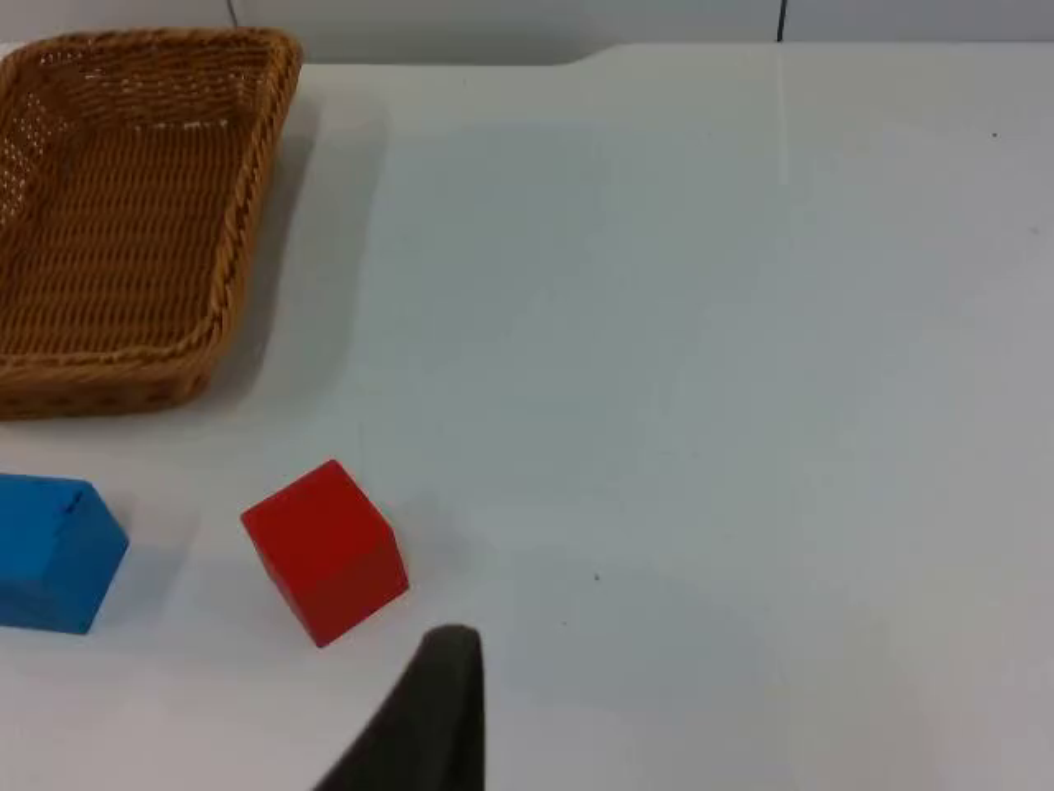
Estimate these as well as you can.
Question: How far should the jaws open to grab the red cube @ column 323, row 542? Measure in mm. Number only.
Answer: 49

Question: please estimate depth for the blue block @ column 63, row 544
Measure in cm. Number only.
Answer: 42.6

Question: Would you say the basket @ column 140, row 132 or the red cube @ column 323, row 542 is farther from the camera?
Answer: basket

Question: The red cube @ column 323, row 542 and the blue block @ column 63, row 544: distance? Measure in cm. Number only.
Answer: 11.2

